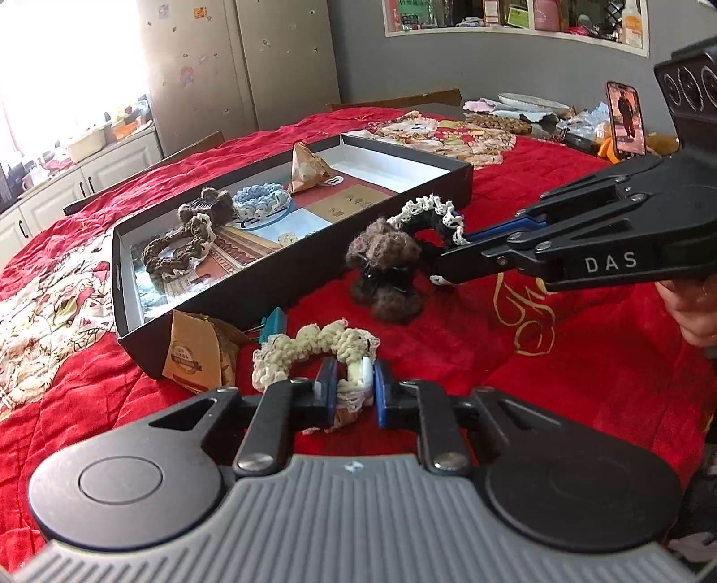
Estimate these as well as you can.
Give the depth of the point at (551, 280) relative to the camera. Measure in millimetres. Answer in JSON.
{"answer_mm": 121}
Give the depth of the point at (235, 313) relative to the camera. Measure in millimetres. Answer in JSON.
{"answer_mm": 200}
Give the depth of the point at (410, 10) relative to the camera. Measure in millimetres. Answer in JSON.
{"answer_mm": 1021}
